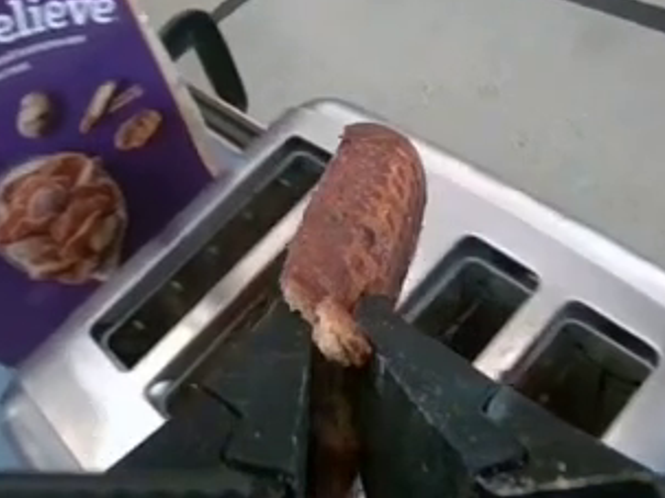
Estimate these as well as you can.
Report the depth value at the bagel @ x=350, y=240. Use cm. Leave out the unit.
11.2
What's the range from the camera to the spot at x=372, y=154? Use cm. Leave out the unit.
12.6
how far away is the spot at x=385, y=244 from the camera in this shot
Use cm. Leave out the unit.
11.5
Can you tell how far the spot at x=444, y=1 is from the camera? Use cm. Leave out the unit.
171.2
distance from camera to the spot at x=446, y=277? Use cm. Leave out the unit.
29.5
Quick one: the spot at x=264, y=213 nearer the lens than the spot at x=444, y=123? Return a boolean.
True
From the camera, how far is the spot at x=536, y=152? Use cm. Leave out the unit.
142.8
